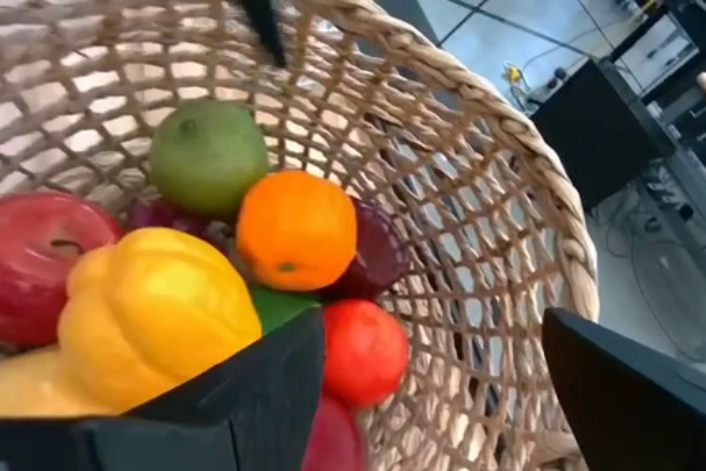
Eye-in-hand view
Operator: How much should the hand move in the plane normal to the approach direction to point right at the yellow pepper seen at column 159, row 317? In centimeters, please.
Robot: left 11.0, down 3.6
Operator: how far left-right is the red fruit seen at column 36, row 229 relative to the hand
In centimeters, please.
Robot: left 18.3
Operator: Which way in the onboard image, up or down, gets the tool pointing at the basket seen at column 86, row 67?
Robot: up
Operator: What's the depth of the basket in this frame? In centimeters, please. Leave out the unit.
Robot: 23.3
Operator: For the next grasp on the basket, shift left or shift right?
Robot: left
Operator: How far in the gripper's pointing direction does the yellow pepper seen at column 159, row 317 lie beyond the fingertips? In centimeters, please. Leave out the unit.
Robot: 6.4
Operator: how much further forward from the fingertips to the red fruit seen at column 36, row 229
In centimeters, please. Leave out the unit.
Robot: 10.0
